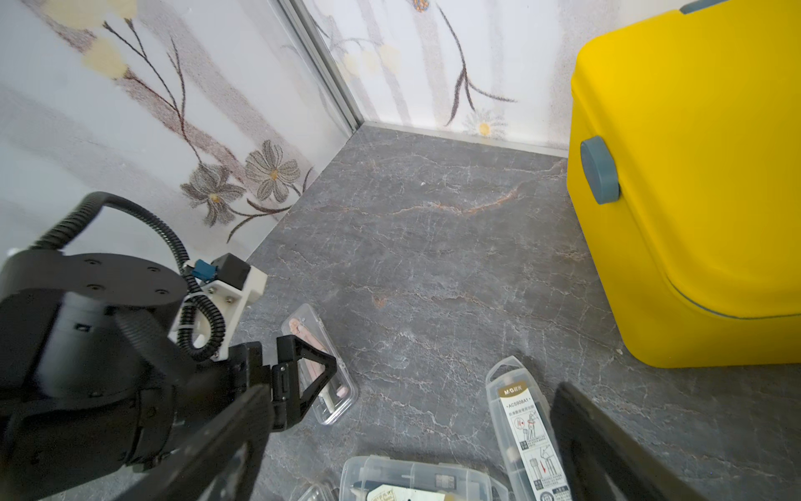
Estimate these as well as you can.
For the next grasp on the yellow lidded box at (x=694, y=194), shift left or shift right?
Right!
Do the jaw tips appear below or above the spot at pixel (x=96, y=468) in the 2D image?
In the 2D image, the jaw tips are above the spot at pixel (x=96, y=468).
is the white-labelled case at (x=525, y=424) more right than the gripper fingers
yes
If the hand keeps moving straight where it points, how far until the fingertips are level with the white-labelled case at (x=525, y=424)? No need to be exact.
8 centimetres from the fingertips.
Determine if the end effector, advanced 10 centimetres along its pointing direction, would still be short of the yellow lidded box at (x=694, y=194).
no
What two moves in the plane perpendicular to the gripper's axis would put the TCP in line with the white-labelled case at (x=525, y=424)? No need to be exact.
The gripper should go 9 centimetres to the right and 13 centimetres down.
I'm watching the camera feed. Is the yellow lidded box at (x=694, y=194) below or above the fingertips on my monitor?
The yellow lidded box at (x=694, y=194) appears above the fingertips in the frame.
